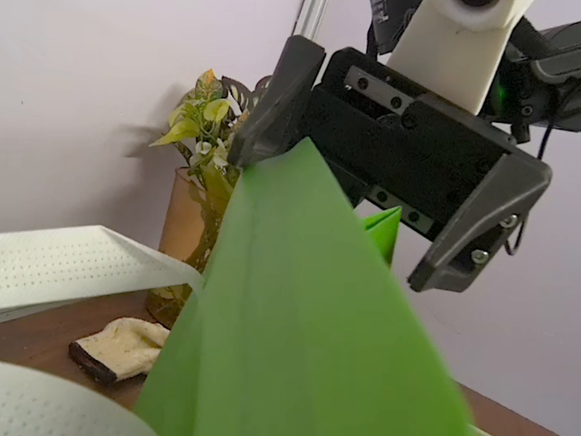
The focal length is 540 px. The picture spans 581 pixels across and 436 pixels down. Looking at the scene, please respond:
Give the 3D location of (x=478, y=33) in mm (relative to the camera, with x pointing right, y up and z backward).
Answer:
(77, 74, -263)

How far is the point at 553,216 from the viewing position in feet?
2.868

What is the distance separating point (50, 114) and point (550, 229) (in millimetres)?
709

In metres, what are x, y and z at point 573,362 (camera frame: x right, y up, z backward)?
(0.392, -0.198, -0.880)

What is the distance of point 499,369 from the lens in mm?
914

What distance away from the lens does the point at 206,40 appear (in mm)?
745

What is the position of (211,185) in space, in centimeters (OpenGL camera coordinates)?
(-9.6, 3.3, -62.5)

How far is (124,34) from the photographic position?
0.594m

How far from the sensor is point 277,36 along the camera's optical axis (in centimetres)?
90.9

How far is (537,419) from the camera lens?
0.902m

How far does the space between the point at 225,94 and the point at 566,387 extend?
639mm

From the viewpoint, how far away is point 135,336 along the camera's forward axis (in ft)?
1.713

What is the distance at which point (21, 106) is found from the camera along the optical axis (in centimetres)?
49.2

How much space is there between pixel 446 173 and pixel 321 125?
0.213 feet

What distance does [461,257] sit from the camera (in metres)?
0.257
